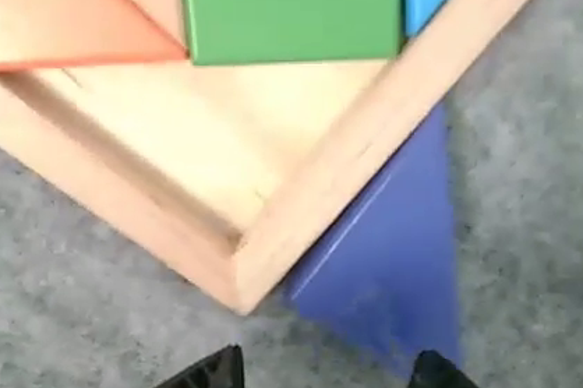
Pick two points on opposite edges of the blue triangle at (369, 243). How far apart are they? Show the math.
Actual span ≈ 2.7 cm
Opposite edges: (313, 247), (454, 239)
Span in pixels = √((454 - 313)² + (247 - 239)²) = 141 px
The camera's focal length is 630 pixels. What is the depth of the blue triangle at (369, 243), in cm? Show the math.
Depth = focal length × actual span / span in pixels = 630 × 2.7 / 141 = 12.1 cm
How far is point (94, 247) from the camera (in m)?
0.13
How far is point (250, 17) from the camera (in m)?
0.10
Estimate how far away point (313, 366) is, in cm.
14.2
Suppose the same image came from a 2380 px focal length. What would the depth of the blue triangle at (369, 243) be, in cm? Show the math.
Depth = focal length × actual span / span in pixels = 2380 × 2.7 / 141 = 45.6 cm
